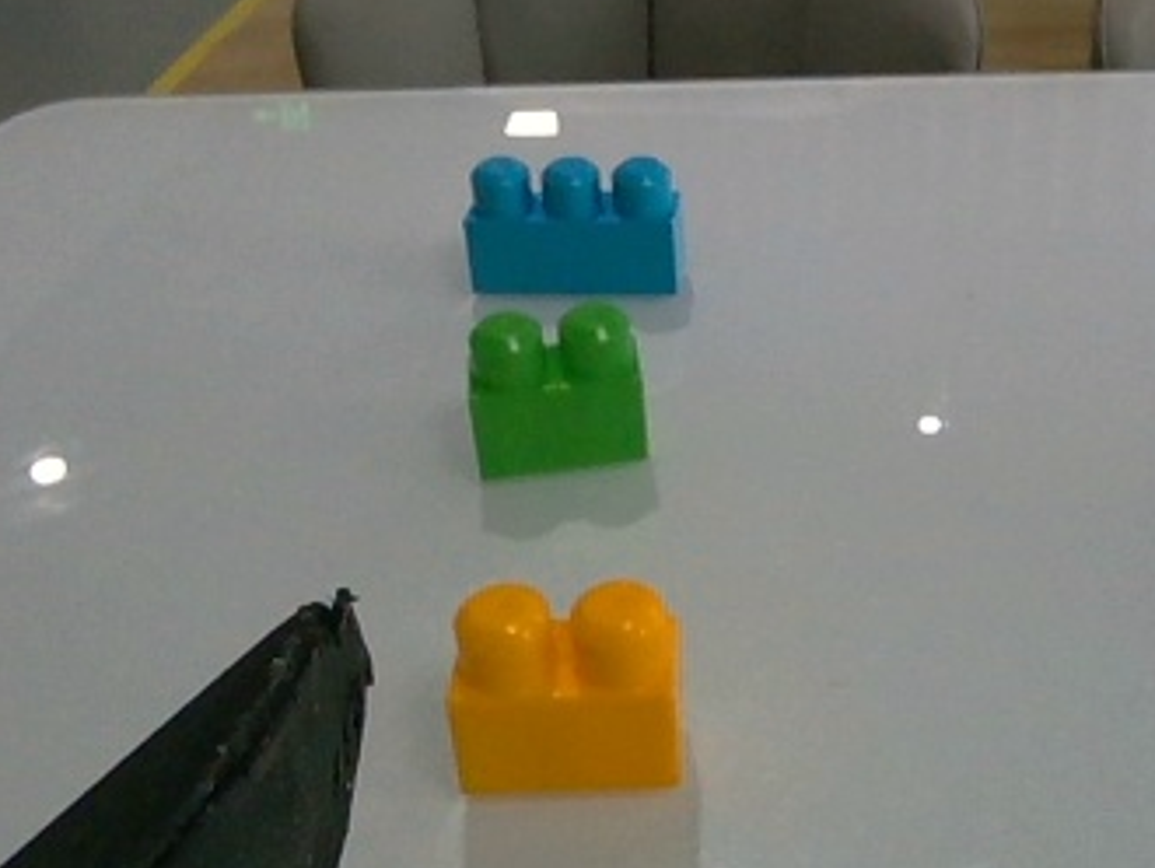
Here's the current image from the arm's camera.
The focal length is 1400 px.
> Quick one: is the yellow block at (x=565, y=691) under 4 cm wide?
No.
